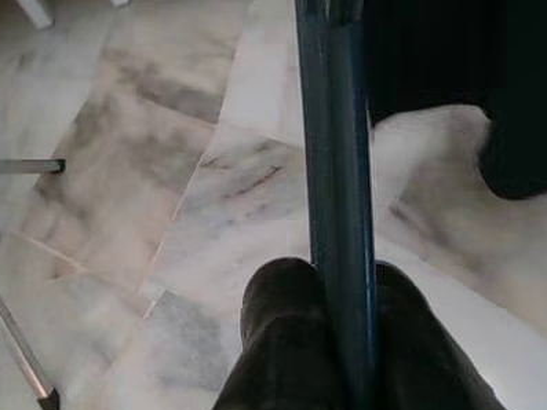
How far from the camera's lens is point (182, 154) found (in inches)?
39.26

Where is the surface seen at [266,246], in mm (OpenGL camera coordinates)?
(-12, -67, -865)

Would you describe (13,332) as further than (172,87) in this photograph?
No

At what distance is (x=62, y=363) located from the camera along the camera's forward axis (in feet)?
2.71

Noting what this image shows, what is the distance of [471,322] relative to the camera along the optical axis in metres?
0.75

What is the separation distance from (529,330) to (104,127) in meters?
0.81

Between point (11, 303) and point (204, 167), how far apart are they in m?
0.40

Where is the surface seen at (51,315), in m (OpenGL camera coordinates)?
(-0.363, -0.182, -0.876)

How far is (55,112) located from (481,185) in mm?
824

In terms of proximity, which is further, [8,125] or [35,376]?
[8,125]

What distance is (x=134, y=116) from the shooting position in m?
1.07

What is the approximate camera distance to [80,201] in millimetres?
989

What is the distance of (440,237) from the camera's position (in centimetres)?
82.3

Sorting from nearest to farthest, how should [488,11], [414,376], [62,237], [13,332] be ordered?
[414,376] → [488,11] → [13,332] → [62,237]

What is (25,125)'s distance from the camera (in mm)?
1125

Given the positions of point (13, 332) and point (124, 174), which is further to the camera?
point (124, 174)

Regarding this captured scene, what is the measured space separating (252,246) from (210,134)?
25.3cm

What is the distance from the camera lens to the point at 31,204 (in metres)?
1.01

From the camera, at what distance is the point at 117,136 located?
1.05 metres

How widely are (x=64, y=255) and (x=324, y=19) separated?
3.087ft

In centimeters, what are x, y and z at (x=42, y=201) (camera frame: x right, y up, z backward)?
(-43.2, 0.6, -100.8)

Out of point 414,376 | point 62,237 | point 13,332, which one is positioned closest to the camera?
point 414,376

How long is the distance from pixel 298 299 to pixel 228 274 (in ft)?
2.57
